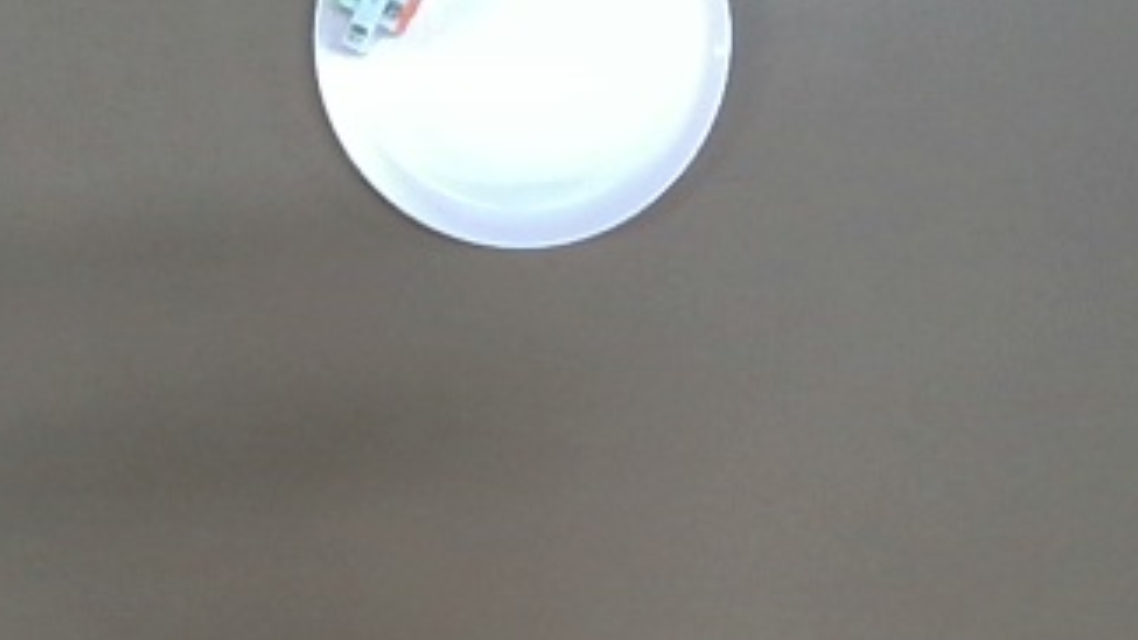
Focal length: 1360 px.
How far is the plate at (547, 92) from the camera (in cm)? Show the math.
Real size ≈ 18.5 cm
Edges: (313, 38), (730, 38)
Size in pixels = 730 - 313 = 417 px
Depth = focal length × real size / size in pixels = 1360 × 18.5 / 417 = 60.3 cm
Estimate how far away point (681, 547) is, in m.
0.655
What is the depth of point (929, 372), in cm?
63.5
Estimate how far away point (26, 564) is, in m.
0.670
